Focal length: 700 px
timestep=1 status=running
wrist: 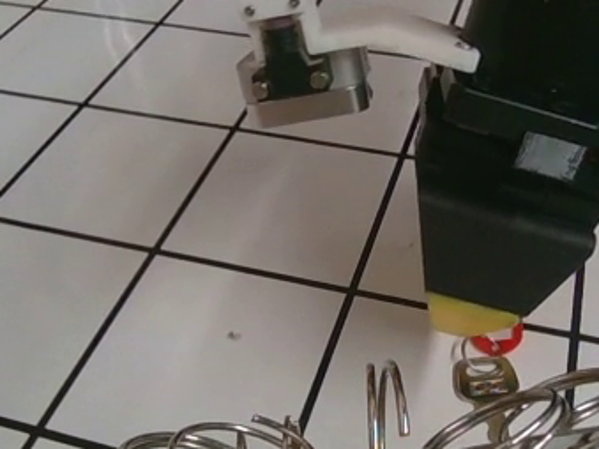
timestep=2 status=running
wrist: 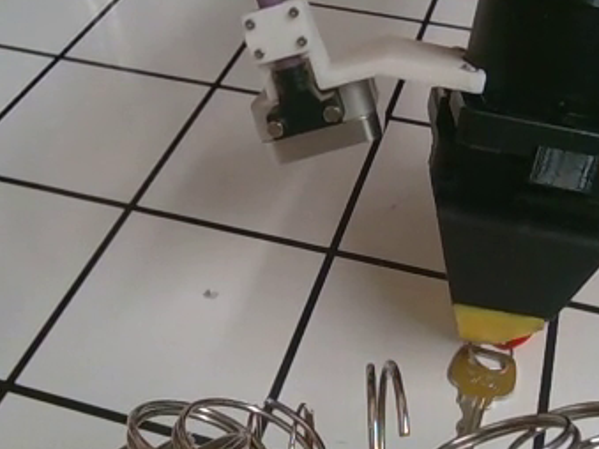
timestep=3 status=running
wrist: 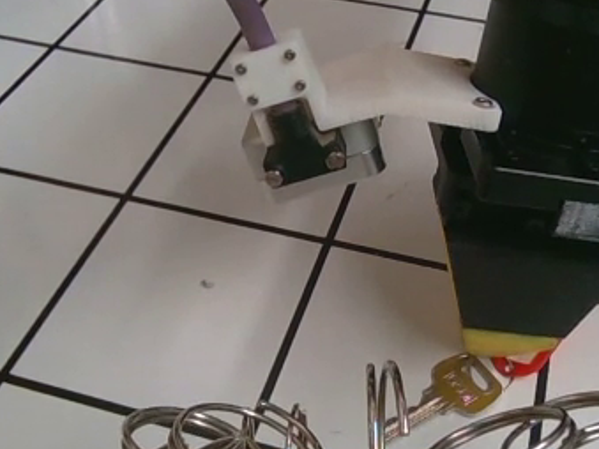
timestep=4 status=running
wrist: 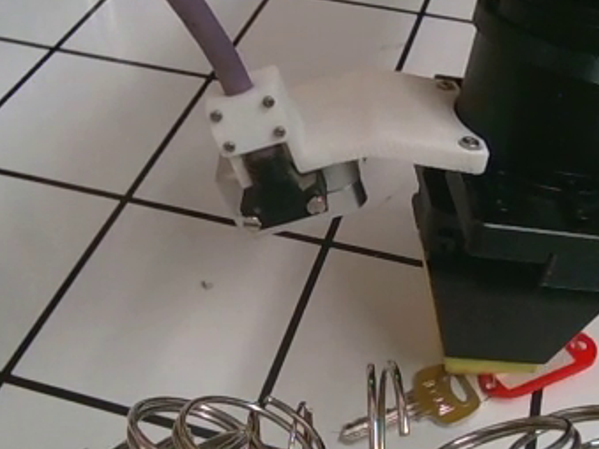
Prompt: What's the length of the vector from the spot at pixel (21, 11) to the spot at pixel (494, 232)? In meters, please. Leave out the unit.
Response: 0.387

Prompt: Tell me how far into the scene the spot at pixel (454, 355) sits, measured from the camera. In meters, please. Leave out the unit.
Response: 0.228

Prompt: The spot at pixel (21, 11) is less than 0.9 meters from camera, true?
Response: yes

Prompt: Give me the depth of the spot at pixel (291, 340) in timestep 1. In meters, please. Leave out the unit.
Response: 0.304

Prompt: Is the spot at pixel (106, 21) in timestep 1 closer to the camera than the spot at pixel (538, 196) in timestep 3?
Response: no

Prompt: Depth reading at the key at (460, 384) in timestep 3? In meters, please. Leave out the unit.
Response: 0.259

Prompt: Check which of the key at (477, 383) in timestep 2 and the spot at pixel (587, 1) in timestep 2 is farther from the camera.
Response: key at (477, 383) in timestep 2

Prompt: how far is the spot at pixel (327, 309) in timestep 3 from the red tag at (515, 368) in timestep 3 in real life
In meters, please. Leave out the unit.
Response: 0.079

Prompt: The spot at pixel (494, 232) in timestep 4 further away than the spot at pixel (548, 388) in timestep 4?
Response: no

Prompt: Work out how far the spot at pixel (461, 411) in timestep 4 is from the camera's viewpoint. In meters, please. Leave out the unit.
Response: 0.253

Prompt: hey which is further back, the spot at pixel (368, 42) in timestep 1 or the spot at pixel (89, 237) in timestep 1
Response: spot at pixel (89, 237) in timestep 1

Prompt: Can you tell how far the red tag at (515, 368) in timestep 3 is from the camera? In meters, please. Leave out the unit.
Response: 0.256

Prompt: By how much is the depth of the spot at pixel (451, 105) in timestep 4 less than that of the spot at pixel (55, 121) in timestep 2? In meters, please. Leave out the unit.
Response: 0.187

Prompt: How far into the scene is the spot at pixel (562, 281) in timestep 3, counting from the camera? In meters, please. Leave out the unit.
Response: 0.212

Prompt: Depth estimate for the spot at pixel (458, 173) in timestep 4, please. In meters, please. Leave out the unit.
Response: 0.190

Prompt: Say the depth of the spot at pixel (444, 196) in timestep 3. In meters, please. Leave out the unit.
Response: 0.214

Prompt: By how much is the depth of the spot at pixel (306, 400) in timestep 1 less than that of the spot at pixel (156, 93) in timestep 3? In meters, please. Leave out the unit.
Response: 0.113

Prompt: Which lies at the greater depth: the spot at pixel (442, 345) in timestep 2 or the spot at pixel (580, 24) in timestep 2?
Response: spot at pixel (442, 345) in timestep 2

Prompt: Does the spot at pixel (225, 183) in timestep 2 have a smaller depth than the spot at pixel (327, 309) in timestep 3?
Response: no

